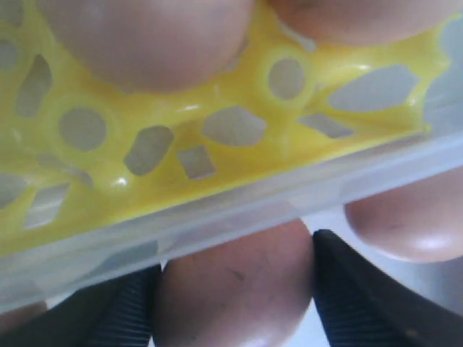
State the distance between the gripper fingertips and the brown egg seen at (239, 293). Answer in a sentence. The gap between the jaw tips and the brown egg seen at (239, 293) is about 2.7 centimeters.
